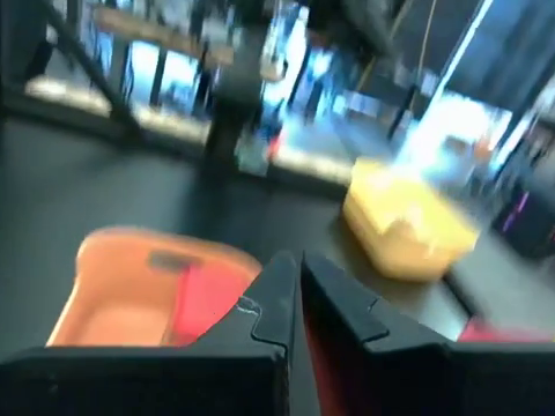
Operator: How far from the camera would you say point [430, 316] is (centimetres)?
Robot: 40.3 centimetres
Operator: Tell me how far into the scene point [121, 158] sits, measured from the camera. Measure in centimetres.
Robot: 48.0 centimetres
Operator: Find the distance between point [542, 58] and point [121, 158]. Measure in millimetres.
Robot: 3667 millimetres
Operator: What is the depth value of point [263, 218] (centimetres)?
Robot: 46.2 centimetres
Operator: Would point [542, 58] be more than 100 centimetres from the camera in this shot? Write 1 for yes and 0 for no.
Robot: 1
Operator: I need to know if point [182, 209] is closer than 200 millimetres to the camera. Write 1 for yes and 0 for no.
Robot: 0
